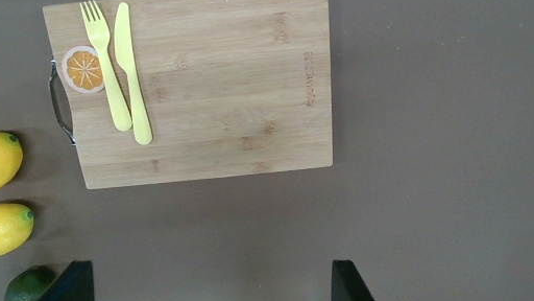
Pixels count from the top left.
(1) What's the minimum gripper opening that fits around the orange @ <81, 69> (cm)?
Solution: 4.6 cm
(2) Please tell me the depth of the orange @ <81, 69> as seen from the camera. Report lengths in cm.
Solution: 47.7 cm
